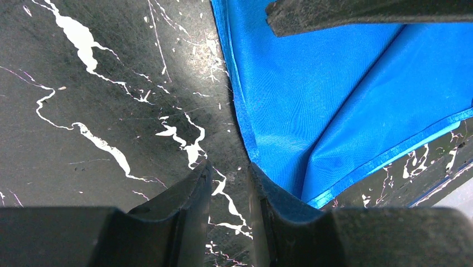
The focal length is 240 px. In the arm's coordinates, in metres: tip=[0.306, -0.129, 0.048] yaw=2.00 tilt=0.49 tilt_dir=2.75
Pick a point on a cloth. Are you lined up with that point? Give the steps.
Cloth: pixel (352, 91)
Spot straight below the gripper: (211, 137)
Error right in the picture ≈ 0.121 m
Error up in the picture ≈ 0.020 m
Picture right, in the arm's axes = (cos(yaw), sin(yaw)) = (cos(2.00), sin(2.00)) = (-0.416, 0.909)
Picture up, in the arm's axes = (-sin(yaw), cos(yaw)) = (-0.909, -0.416)
Move = error right · picture right + error up · picture up = 0.121 · (-0.416, 0.909) + 0.020 · (-0.909, -0.416) = (-0.069, 0.102) m
Target = tip + move = (0.306, -0.129) + (-0.069, 0.102) = (0.237, -0.027) m
Length of the move = √((-0.069)² + 0.102²) = 0.123 m
Lined up (within 0.02 m)? 0.123 ≥ 0.02, so no
